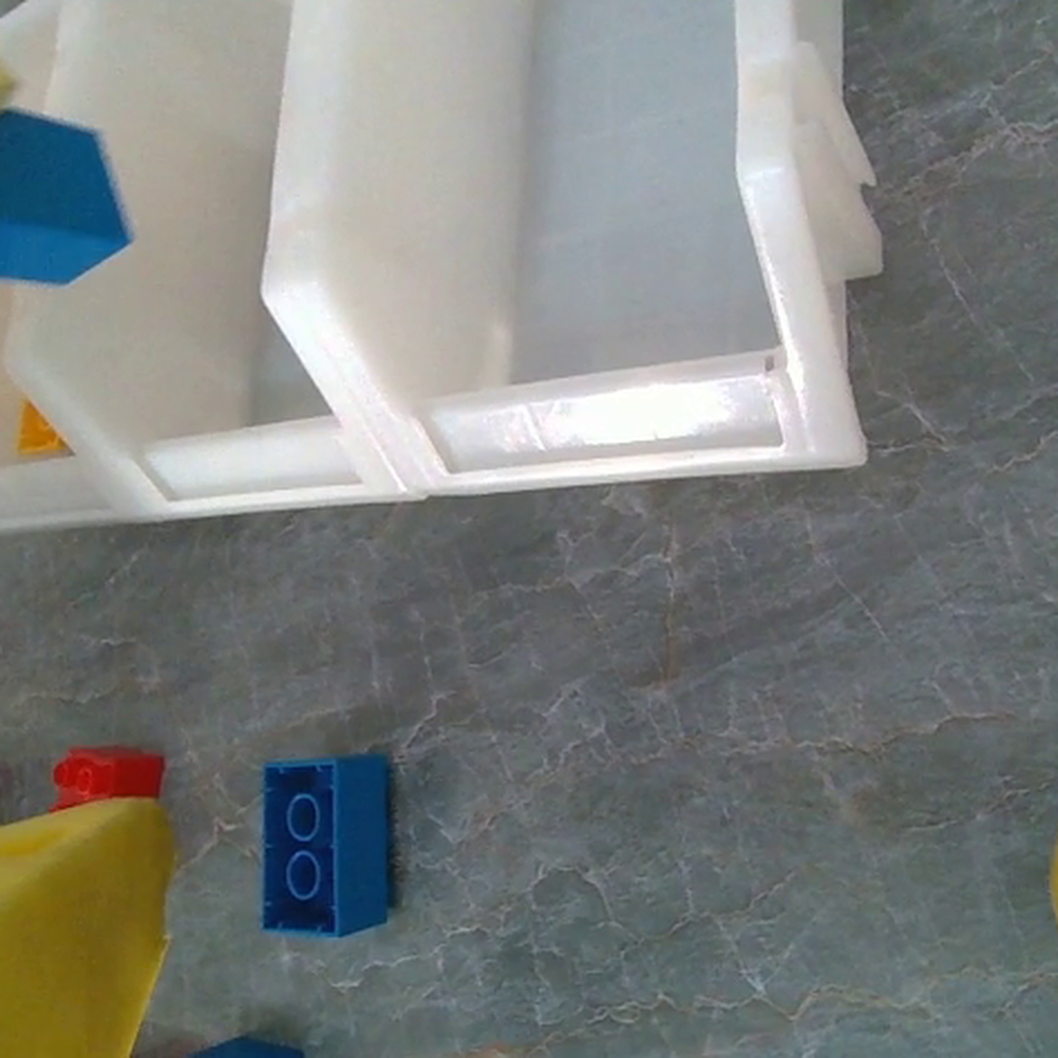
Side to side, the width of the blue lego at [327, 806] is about 4 cm.
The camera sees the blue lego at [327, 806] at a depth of 25 cm.
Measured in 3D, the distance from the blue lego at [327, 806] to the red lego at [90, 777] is 11 cm.
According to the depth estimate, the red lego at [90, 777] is 30 cm from the camera.
